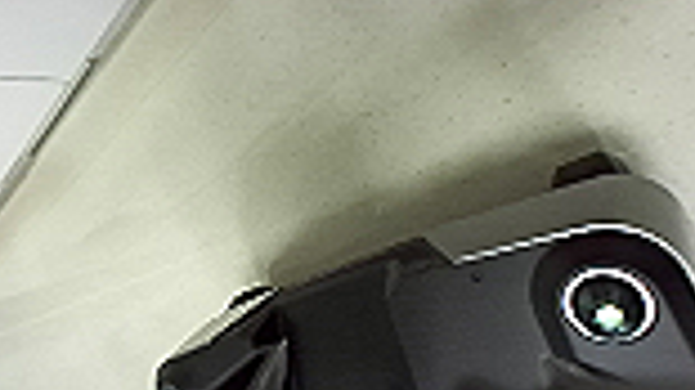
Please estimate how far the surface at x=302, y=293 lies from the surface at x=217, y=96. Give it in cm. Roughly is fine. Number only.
49
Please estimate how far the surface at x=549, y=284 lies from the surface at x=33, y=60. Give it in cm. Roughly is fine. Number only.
98
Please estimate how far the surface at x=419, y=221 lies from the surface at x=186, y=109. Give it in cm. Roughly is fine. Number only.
54
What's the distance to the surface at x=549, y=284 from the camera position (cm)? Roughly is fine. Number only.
30
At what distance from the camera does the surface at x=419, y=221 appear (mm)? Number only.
639
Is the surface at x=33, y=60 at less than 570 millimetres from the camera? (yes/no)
No.
